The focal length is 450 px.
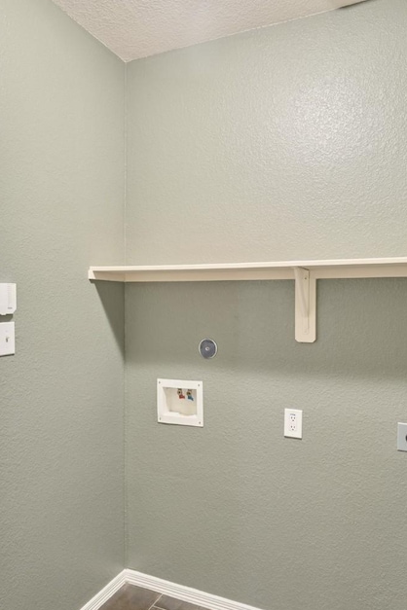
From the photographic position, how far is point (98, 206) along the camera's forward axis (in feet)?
6.89

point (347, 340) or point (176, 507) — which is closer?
point (347, 340)

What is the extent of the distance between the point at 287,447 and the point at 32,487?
41.5 inches

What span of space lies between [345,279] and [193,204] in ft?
2.60

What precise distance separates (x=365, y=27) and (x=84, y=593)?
2703mm

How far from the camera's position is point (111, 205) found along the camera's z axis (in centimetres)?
219

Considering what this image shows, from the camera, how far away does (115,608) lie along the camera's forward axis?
208 centimetres

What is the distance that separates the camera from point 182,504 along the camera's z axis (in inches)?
84.7

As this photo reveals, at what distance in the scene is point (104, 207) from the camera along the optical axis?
2.14 m

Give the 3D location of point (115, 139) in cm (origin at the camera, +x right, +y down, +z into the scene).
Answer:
(-43, -81, 221)

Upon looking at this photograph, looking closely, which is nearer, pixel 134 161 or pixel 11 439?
pixel 11 439

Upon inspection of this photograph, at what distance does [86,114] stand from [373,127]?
1.24 meters

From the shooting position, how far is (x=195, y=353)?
2.13 metres

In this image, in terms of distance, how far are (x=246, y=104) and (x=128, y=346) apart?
50.7 inches

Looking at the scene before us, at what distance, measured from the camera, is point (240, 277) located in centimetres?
196

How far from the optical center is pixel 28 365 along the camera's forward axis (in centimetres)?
173

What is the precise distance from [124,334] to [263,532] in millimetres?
1144

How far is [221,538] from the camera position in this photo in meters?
2.06

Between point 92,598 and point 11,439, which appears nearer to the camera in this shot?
point 11,439

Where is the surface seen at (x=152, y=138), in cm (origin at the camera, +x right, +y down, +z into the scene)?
(-25, -82, 222)

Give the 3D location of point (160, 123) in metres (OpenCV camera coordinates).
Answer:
(-0.21, -0.89, 2.20)
